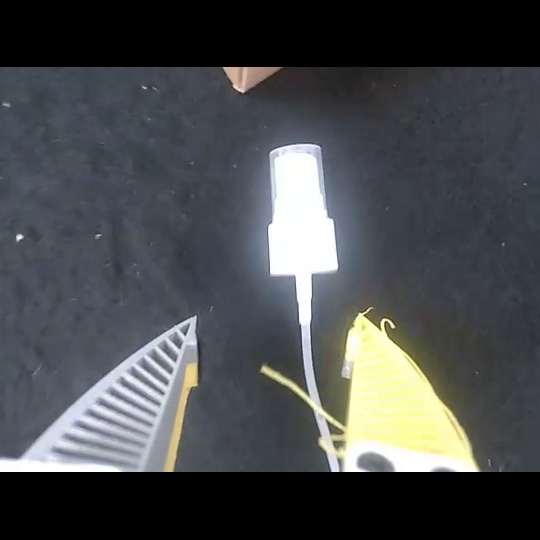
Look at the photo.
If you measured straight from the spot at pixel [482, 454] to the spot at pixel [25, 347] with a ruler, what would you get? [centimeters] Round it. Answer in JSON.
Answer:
{"answer_cm": 18}
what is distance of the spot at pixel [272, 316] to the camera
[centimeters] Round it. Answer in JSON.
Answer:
{"answer_cm": 16}
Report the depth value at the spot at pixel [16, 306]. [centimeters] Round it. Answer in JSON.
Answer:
{"answer_cm": 16}
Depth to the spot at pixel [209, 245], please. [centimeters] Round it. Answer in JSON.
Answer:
{"answer_cm": 16}
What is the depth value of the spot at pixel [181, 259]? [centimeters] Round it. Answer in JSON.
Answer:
{"answer_cm": 16}
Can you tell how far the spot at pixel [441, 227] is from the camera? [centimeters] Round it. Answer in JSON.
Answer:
{"answer_cm": 17}
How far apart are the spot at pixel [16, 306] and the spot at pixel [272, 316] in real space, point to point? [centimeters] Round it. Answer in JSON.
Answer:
{"answer_cm": 10}
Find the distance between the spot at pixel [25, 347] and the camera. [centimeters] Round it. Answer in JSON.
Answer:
{"answer_cm": 16}
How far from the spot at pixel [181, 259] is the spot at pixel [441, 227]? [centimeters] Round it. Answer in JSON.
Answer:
{"answer_cm": 10}
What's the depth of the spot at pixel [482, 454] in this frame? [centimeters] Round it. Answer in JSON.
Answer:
{"answer_cm": 17}
